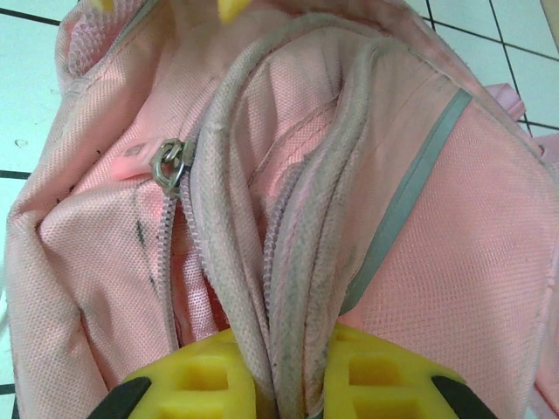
how far away is the surface at (113,378) from the camera in this shot
Round it.
Answer:
10 centimetres.
Distance of the surface at (106,386) from the lens? Round it.
Answer:
10 centimetres.
Tell me how far into the scene the surface at (491,288) sits, measured from the camera. Round it.
Answer:
15 centimetres.
hey which is further back, the surface at (148,299) or the surface at (165,69)
Answer:
The surface at (165,69).
